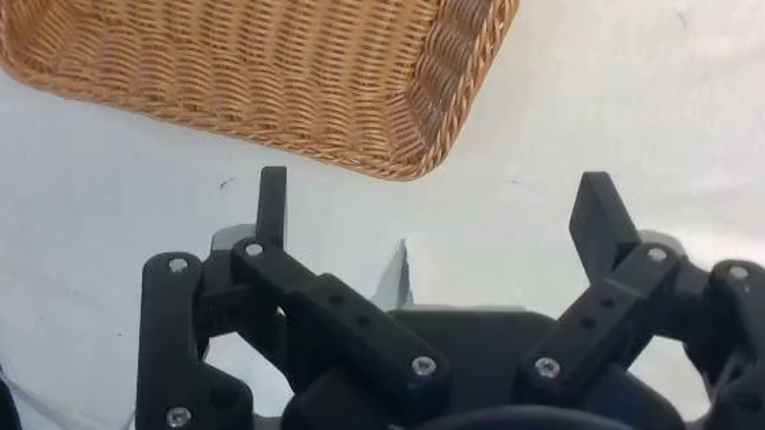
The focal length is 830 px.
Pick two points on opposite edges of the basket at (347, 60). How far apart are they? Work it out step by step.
Real size ~ 29.6 cm
Opposite edges: (4, 67), (488, 67)
Size in the image = 488 - 4 = 484 px
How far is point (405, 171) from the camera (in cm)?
56.7
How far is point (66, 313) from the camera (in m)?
0.761
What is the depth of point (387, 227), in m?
0.683
